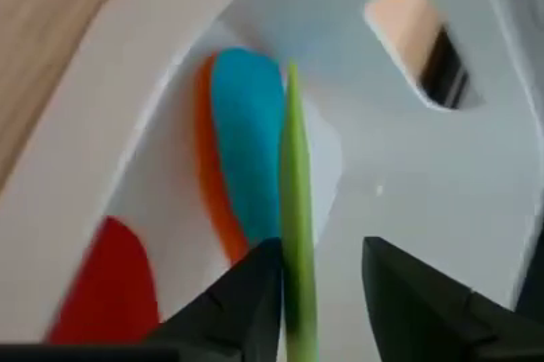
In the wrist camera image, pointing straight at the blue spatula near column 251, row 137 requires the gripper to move up.
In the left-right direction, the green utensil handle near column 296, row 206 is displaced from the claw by 0.6 centimeters left.
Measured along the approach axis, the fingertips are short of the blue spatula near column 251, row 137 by 3.5 centimeters.
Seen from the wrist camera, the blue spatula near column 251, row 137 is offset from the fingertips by 1.9 centimeters left.
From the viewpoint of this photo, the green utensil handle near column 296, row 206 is 10.3 centimeters away.
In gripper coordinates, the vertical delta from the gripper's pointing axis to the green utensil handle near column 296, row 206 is 1.4 centimeters up.
